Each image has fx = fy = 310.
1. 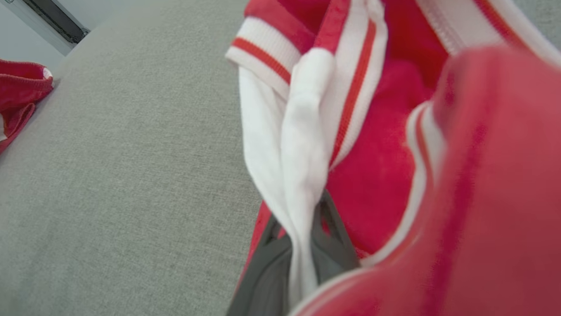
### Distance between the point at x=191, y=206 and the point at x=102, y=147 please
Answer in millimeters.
approx. 143 millimeters

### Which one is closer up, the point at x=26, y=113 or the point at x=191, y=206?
the point at x=191, y=206

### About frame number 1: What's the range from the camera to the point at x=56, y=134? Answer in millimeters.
approx. 353 millimeters

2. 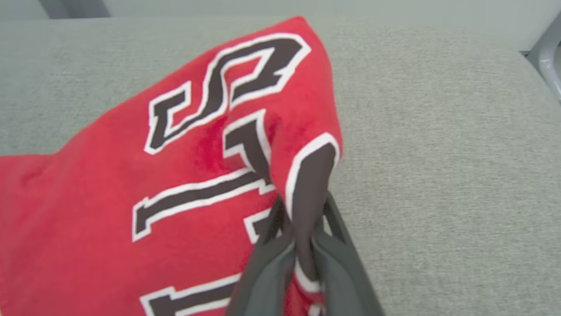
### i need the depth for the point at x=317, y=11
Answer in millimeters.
approx. 616 millimeters

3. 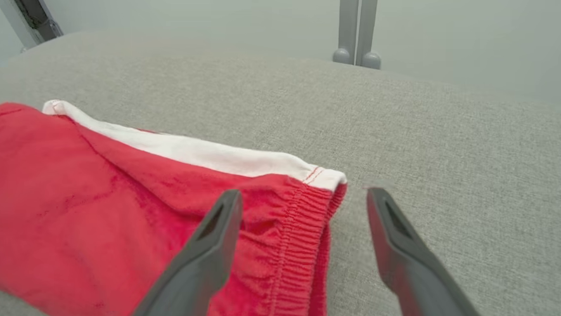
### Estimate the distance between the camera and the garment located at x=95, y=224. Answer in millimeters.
approx. 199 millimeters

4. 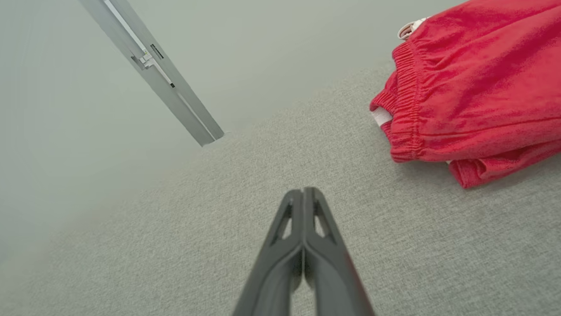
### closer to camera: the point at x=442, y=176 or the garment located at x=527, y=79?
the garment located at x=527, y=79

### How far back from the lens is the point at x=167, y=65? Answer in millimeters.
approx. 736 millimeters

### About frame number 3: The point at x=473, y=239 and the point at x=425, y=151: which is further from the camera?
the point at x=425, y=151

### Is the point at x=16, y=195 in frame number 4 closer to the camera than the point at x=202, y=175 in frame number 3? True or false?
false

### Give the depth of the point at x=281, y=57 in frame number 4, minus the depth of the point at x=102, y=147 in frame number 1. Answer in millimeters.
460 millimeters

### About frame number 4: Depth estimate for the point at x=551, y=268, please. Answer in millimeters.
approx. 145 millimeters

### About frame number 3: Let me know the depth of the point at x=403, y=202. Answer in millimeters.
approx. 213 millimeters

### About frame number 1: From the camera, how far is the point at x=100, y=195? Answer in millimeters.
approx. 253 millimeters

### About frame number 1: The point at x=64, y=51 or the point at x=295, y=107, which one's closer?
the point at x=295, y=107

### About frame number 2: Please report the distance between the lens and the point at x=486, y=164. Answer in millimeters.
approx. 185 millimeters

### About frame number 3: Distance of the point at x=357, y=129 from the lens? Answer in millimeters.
approx. 275 millimeters

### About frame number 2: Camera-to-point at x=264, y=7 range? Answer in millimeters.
approx. 602 millimeters

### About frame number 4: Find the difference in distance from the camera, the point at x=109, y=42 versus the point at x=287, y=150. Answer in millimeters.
approx. 362 millimeters

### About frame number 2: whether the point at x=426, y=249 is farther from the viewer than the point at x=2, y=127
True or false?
false

